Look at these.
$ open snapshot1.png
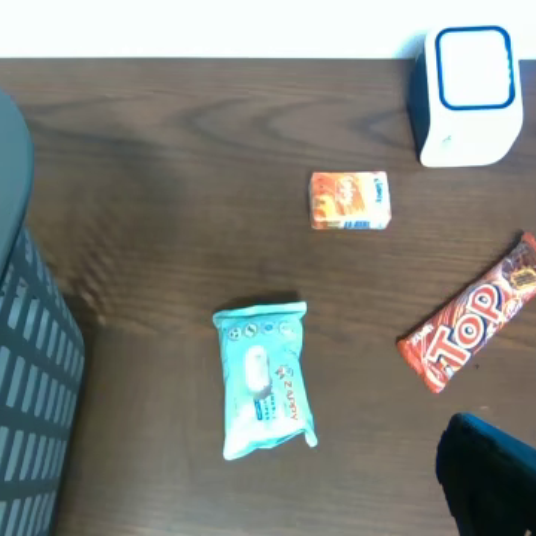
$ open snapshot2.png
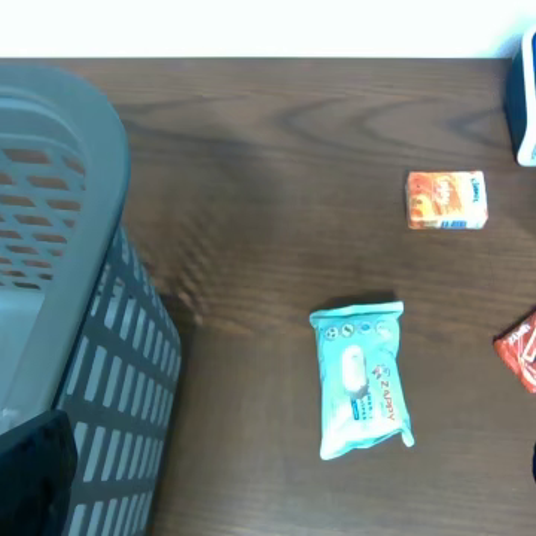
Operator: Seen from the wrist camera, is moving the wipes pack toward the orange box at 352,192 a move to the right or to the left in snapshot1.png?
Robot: Right
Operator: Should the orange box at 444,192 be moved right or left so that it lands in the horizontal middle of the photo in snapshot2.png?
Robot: Left
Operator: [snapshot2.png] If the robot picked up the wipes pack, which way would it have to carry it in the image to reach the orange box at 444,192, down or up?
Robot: Up
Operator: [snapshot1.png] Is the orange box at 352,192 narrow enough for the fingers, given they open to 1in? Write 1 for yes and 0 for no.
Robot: 0
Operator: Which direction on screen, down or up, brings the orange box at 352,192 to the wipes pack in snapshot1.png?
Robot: Down
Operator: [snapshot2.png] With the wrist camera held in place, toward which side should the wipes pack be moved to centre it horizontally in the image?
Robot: Left
